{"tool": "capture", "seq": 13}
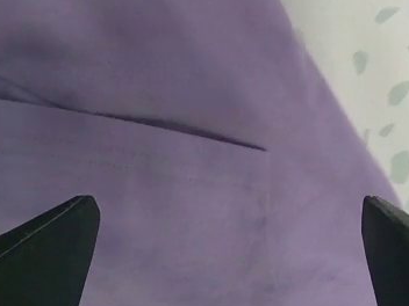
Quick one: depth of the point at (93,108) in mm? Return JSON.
{"result_mm": 193}
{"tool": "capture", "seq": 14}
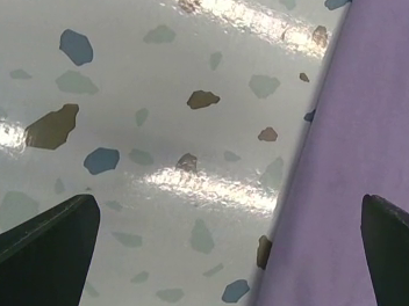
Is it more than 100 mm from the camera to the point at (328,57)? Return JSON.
{"result": true}
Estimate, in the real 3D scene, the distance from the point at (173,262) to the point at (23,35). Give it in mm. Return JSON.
{"result_mm": 126}
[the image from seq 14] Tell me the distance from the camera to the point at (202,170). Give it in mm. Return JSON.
{"result_mm": 223}
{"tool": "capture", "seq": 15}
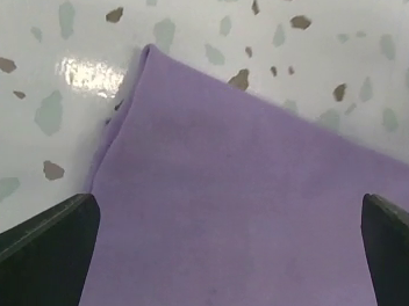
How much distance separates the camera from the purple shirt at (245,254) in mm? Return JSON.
{"result_mm": 258}
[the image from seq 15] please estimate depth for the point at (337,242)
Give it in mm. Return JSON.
{"result_mm": 280}
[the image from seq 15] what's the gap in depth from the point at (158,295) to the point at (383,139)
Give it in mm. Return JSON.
{"result_mm": 59}
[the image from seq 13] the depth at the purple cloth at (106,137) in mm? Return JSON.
{"result_mm": 193}
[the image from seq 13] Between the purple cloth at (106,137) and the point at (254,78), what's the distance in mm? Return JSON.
{"result_mm": 70}
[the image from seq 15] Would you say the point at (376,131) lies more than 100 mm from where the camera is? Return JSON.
{"result": true}
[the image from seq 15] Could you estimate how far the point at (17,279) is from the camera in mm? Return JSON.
{"result_mm": 103}
